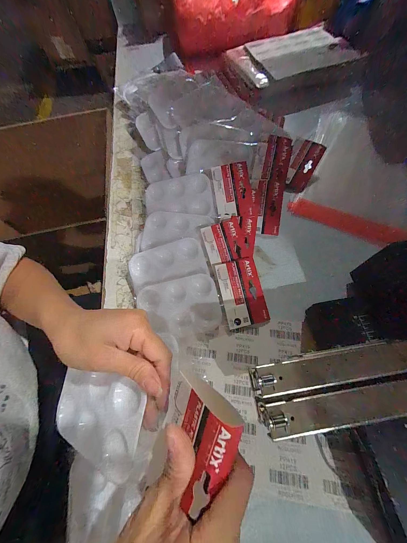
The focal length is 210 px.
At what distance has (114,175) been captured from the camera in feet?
1.570

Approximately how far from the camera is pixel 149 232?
1.222 feet

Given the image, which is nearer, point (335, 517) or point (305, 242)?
point (335, 517)

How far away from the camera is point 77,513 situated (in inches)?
8.54

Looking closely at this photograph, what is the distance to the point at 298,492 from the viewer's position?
238 mm

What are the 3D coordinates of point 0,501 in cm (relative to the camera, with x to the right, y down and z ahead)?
(-18.5, 21.0, 19.9)

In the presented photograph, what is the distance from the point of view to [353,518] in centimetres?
22.5

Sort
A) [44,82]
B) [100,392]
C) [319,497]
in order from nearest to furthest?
[100,392]
[319,497]
[44,82]

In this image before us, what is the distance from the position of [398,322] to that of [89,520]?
390 millimetres

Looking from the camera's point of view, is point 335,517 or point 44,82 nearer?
point 335,517

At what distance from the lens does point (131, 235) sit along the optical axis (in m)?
0.403

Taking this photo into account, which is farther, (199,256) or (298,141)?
(298,141)

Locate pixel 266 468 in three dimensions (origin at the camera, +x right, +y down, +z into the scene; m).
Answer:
(0.075, 0.232, 0.250)

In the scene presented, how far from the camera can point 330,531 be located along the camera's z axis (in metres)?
0.225

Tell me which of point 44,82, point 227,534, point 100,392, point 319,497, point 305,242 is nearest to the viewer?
point 227,534

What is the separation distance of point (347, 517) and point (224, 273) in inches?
11.95

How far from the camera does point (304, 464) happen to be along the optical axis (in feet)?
0.813

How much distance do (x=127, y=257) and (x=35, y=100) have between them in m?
0.510

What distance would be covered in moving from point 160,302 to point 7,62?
0.637 metres

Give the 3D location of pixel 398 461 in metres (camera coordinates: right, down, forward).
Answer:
(0.201, 0.196, 0.215)

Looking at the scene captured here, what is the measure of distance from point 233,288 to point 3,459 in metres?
0.303

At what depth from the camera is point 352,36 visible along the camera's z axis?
45.2 cm

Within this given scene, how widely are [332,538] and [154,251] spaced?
1.311 ft
